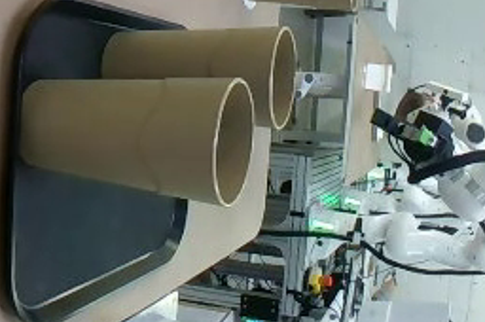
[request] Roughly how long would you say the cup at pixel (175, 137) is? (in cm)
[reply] 16.8 cm
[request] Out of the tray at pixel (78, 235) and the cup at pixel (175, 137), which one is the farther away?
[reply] the tray
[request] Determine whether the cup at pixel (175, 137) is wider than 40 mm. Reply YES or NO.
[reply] YES
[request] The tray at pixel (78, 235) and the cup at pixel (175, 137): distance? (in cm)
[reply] 20.6 cm
